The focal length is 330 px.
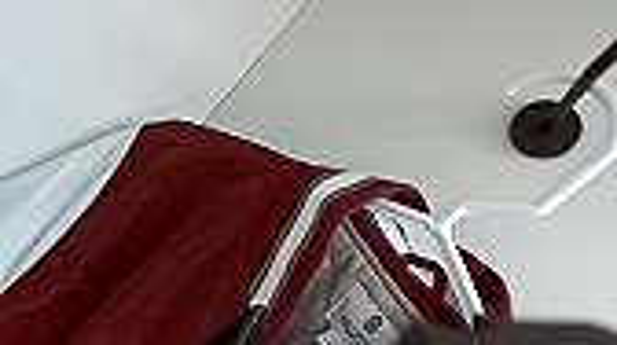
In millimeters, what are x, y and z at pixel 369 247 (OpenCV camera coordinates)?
(44, 44, 222)

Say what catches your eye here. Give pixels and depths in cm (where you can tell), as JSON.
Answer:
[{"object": "garment", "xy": [185, 240]}, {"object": "peg", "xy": [545, 130], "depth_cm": 27.5}, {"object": "hanger", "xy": [516, 207]}]

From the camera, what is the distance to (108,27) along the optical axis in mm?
274

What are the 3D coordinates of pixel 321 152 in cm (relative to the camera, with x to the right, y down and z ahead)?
(1.8, -3.1, 34.1)

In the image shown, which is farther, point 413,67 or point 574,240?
point 413,67

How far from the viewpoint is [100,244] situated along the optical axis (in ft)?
0.911

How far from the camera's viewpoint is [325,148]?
1.118ft

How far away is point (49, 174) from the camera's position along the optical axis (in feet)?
0.929

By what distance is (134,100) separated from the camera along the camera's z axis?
324 mm

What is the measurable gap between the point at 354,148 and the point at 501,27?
0.583 ft

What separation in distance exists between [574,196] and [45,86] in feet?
1.451

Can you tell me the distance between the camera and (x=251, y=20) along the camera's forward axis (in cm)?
35.4

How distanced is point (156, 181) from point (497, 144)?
303mm

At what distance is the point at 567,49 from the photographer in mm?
290

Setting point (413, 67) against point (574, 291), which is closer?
point (574, 291)

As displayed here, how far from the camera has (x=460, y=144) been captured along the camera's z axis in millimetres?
302

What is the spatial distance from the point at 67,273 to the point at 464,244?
1.102 feet
